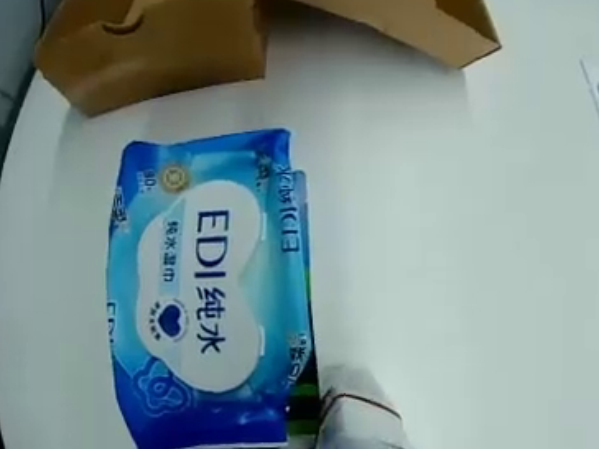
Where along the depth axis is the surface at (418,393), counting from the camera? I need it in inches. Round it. The camera's distance to the surface at (418,393) comes out to 7 inches.
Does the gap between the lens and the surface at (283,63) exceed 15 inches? Nope.
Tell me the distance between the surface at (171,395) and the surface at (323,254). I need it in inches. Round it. The surface at (171,395) and the surface at (323,254) sit about 5 inches from each other.
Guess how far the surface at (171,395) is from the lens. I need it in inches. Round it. The surface at (171,395) is at a depth of 6 inches.
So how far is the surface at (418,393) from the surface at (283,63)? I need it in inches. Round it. The real-world distance between the surface at (418,393) and the surface at (283,63) is approximately 10 inches.
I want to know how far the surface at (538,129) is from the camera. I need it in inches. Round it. The camera is separated from the surface at (538,129) by 9 inches.
